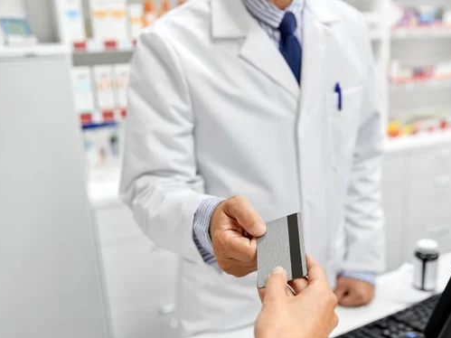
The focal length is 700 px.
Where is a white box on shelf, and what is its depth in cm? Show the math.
Position in the image: (83, 89)
Edge pixels: (80, 67), (85, 112)
Span in the image = √((85 - 80)² + (112 - 67)²) = 45 px
Real span ≈ 12.2 cm
Depth = focal length × real span / span in the image = 700 × 12.2 / 45 = 189.8 cm
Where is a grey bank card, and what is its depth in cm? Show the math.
Position in the image: (282, 248)
Edge pixels: (264, 286), (294, 213)
Span in the image = √((294 - 264)² + (286 - 213)²) = 79 px
Real span ≈ 10.2 cm
Depth = focal length × real span / span in the image = 700 × 10.2 / 79 = 90.4 cm
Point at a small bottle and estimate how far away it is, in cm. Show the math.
Position in the image: (426, 265)
Edge pixels: (425, 290), (427, 239)
Span in the image = √((427 - 425)² + (290 - 239)²) = 51 px
Real span ≈ 9.2 cm
Depth = focal length × real span / span in the image = 700 × 9.2 / 51 = 126.3 cm
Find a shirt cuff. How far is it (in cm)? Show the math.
Position in the image: (204, 229)
Edge pixels: (204, 261), (206, 199)
Span in the image = √((206 - 204)² + (261 - 199)²) = 62 px
Real span ≈ 9.0 cm
Depth = focal length × real span / span in the image = 700 × 9.0 / 62 = 101.6 cm
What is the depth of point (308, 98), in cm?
116.4
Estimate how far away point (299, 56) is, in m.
1.18
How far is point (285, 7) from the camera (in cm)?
117.6
